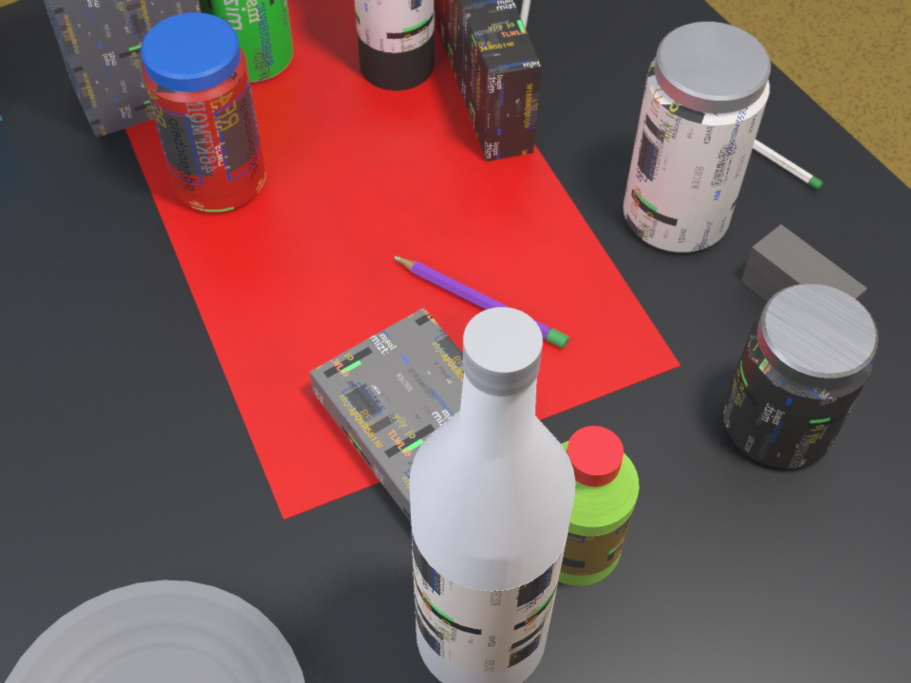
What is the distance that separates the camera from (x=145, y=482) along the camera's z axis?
0.760 m

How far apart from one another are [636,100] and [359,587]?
457 mm

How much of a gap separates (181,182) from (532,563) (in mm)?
443

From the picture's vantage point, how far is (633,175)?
0.842 metres

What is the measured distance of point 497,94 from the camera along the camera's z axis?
0.859m

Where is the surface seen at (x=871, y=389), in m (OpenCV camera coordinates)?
(0.277, 0.032, 0.804)

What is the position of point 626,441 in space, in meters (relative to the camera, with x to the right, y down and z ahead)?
(0.110, 0.065, 0.780)

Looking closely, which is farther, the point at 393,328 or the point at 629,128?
the point at 629,128

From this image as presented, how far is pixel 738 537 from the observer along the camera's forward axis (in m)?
0.742

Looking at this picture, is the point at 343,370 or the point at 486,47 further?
the point at 486,47

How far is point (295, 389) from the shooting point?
2.621 feet

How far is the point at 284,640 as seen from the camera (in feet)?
2.236

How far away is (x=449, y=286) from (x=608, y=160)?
0.175 m

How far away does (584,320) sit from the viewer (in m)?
0.833

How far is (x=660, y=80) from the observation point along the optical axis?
76.3cm

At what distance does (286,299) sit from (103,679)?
282 millimetres

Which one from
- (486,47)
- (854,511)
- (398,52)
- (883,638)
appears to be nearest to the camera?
(883,638)
